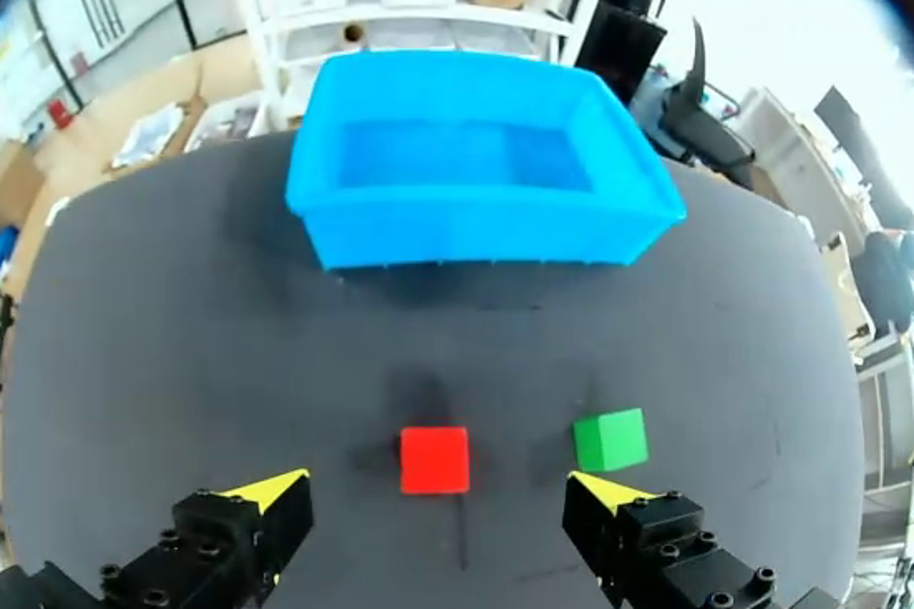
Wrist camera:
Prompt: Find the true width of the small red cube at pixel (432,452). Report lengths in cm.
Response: My estimate is 3.0 cm.

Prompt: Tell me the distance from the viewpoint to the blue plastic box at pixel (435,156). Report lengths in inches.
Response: I'd estimate 9.6 in.

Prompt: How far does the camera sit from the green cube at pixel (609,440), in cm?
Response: Roughly 16.3 cm from the viewpoint.

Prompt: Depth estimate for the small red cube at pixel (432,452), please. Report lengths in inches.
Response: It's roughly 6.1 in from the lens.

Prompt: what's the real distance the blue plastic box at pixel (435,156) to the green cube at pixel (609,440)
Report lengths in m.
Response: Best guess: 0.233 m.

